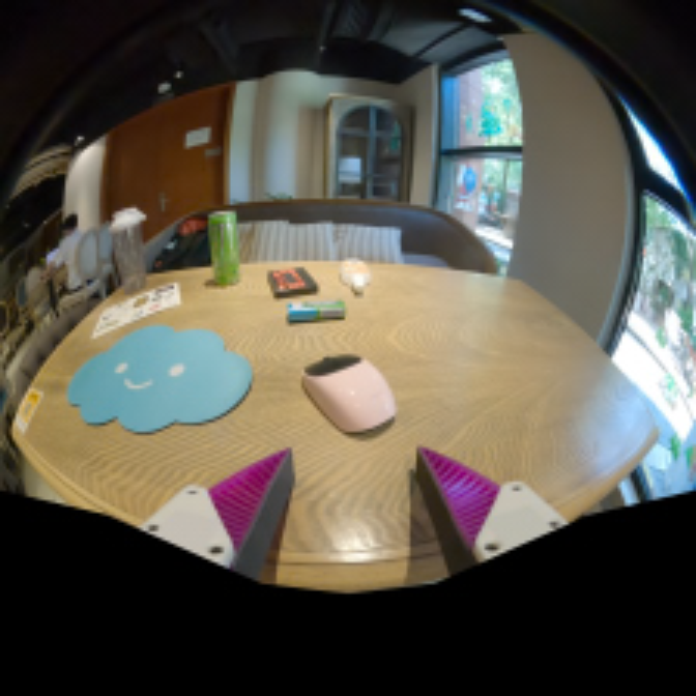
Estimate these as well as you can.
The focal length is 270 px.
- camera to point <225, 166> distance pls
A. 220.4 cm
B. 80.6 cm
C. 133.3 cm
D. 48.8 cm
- A
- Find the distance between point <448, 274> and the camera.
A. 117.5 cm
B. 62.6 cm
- B
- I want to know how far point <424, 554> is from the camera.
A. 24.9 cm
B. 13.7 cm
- B
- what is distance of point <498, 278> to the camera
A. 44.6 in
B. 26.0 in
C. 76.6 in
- B
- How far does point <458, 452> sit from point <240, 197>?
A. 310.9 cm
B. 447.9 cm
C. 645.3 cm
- A
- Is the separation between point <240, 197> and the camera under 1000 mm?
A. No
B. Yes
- A
